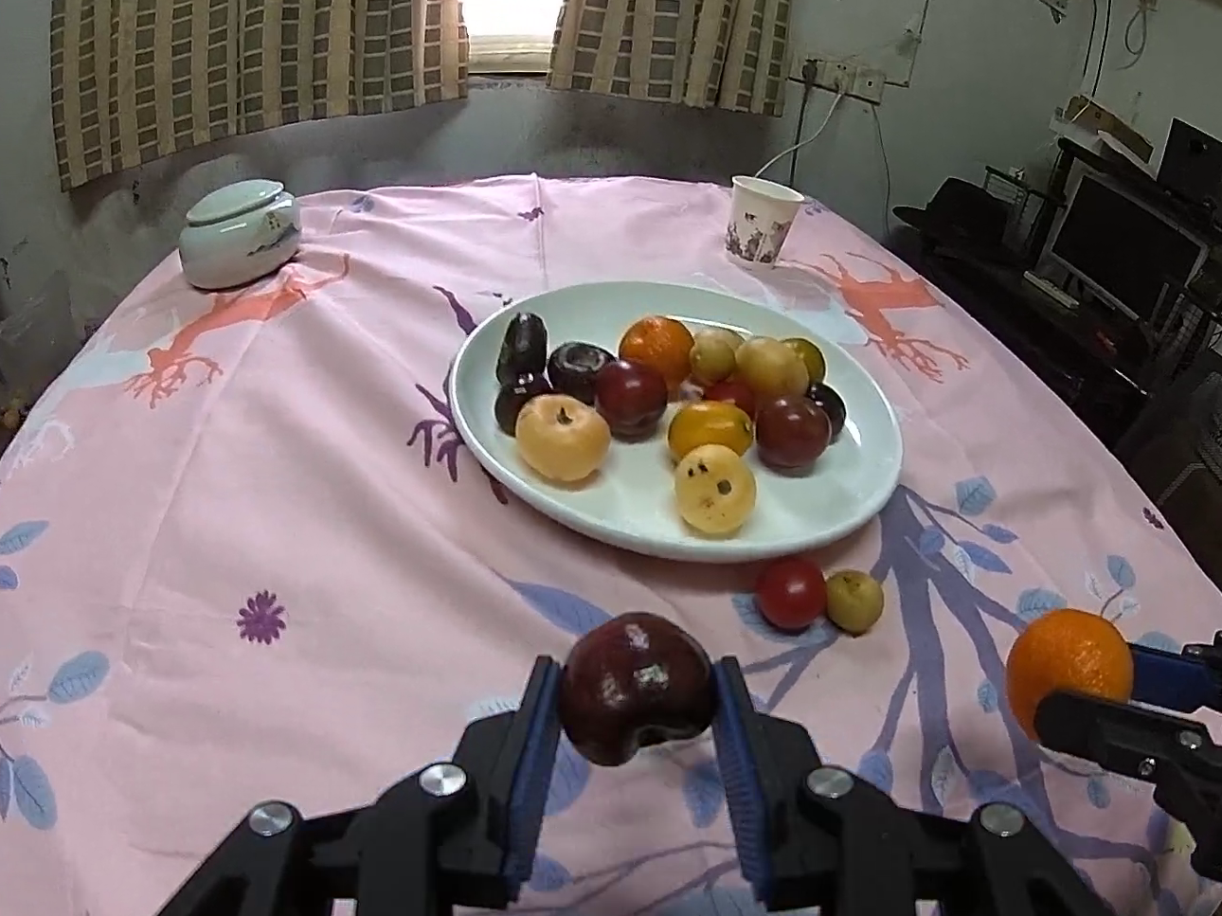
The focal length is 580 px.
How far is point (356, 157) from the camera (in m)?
0.909
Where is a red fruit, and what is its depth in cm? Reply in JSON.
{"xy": [788, 590], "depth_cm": 23.6}
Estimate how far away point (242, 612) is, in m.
0.217
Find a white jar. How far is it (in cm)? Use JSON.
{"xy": [242, 231], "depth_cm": 40.4}
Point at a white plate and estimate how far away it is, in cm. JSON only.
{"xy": [625, 505], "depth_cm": 28.1}
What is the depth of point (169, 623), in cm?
20.4
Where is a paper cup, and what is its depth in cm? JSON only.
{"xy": [763, 209], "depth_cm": 47.8}
